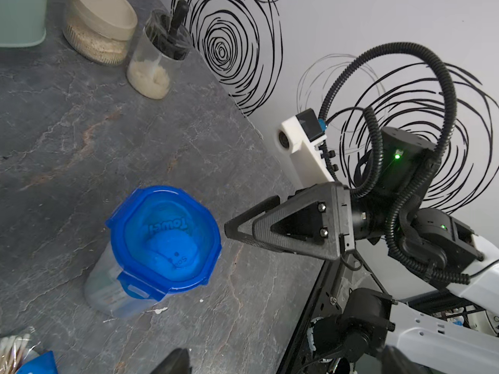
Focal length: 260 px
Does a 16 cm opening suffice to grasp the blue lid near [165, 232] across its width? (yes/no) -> yes
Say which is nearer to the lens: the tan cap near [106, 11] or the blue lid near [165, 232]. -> blue lid
